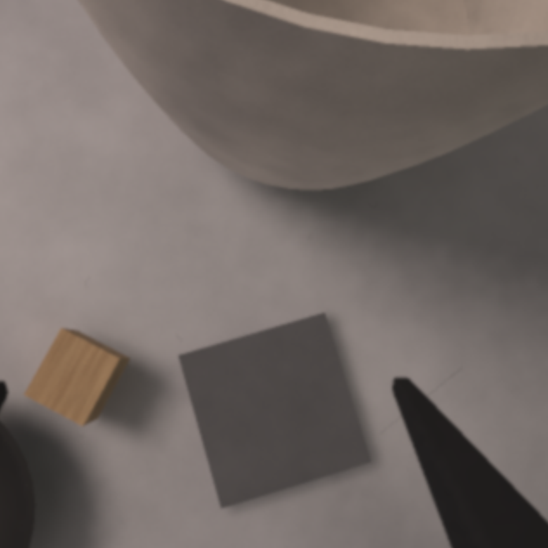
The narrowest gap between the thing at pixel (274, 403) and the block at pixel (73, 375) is 23 millimeters.
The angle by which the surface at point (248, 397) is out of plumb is 90°.
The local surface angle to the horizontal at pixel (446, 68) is 87°.
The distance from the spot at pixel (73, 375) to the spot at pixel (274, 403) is 91 millimeters.
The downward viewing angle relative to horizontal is 80°.
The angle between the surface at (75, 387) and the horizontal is 0°.
